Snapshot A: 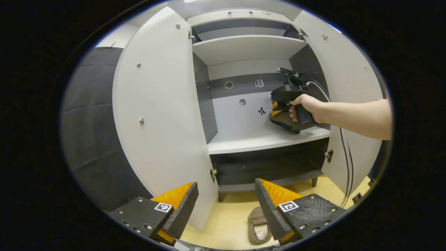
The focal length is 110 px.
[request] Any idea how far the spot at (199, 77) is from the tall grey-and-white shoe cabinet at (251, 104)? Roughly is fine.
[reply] 12 in.
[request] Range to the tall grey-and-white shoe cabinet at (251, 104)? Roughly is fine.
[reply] 22 in.
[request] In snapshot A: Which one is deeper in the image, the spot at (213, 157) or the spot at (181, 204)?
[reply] The spot at (213, 157).
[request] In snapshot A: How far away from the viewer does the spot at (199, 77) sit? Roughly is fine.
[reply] 16 in.
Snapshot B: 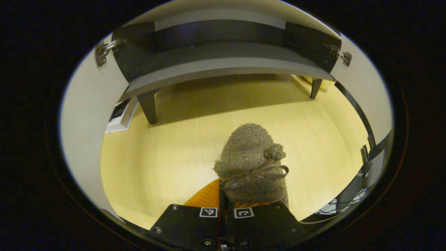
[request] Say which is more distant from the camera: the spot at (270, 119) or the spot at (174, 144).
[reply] The spot at (270, 119).
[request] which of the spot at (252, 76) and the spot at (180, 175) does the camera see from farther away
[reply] The spot at (252, 76).
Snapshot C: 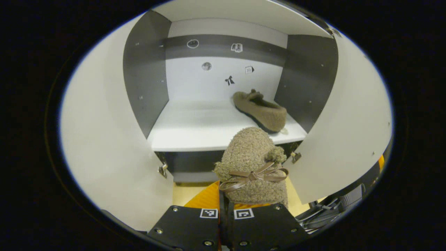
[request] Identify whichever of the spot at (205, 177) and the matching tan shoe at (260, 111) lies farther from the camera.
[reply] The spot at (205, 177).
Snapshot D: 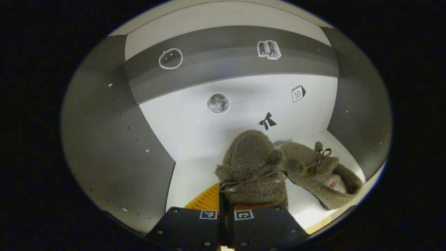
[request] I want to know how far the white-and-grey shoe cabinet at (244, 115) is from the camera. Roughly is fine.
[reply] 9 in.
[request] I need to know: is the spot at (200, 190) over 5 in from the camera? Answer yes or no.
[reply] Yes.
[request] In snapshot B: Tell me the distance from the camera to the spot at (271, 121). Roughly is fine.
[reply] 10 in.
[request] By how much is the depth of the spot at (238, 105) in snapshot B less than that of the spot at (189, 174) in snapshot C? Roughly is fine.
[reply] 7 in.
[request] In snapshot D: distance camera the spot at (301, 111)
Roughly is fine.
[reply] 9 in.
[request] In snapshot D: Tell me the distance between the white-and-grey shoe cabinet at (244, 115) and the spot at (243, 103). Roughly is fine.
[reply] 1 in.
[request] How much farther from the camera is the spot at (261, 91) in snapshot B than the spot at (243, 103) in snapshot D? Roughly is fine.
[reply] 5 in.
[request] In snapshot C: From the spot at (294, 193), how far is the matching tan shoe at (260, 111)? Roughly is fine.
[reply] 21 in.
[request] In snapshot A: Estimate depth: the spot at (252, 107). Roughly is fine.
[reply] 22 in.
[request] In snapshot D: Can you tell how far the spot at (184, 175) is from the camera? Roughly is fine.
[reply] 10 in.
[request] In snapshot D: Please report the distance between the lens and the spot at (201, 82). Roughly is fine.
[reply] 7 in.
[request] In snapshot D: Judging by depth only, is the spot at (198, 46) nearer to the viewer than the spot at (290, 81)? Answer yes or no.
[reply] Yes.
